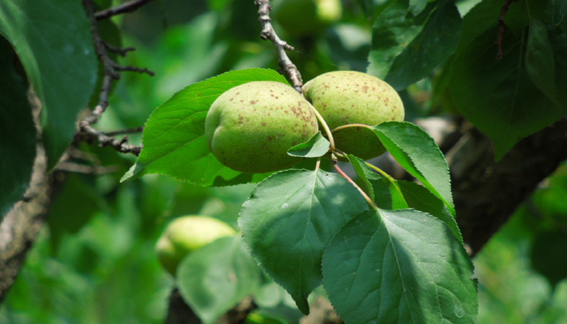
From the camera, how far is the green leaf located at (x=188, y=134)? Answer: 36.0 cm.
Range to the green apricot located at (x=258, y=126)? Answer: 32.2 cm.
What depth does the camera see pixel (x=377, y=263) at? Answer: 30.6 cm.
